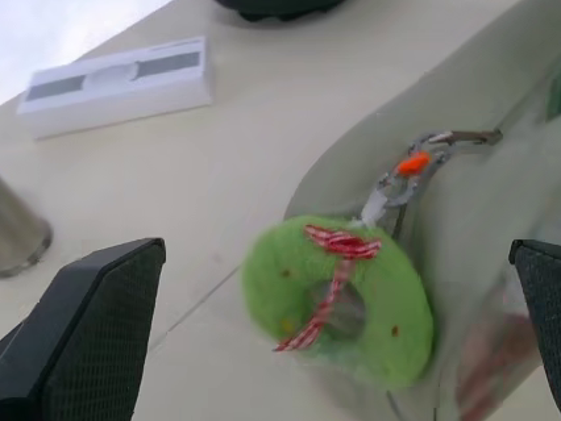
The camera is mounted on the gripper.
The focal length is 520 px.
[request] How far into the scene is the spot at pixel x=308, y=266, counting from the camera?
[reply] 16.8cm
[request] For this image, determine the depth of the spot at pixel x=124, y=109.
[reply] 50.3cm
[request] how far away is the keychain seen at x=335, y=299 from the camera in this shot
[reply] 16.6cm
